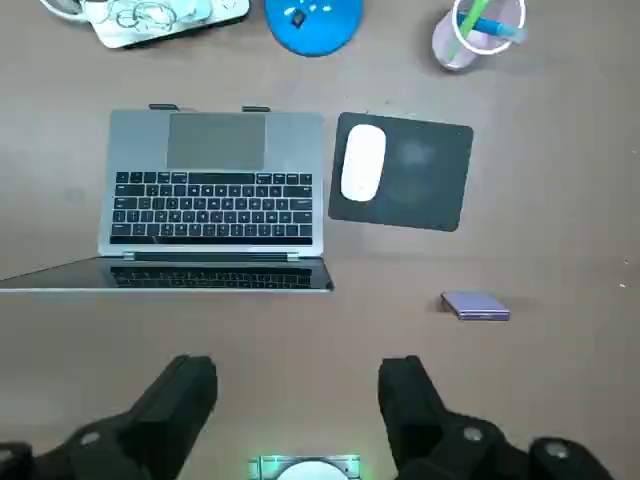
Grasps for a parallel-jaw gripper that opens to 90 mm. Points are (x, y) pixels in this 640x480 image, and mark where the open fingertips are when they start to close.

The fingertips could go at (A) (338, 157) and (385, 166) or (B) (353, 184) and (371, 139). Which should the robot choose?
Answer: A

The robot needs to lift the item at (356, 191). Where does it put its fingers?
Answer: [[337, 159], [386, 167]]

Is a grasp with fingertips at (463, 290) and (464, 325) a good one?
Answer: Yes

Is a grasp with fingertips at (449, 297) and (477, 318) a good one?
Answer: No

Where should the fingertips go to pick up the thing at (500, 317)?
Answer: [[474, 289], [475, 326]]

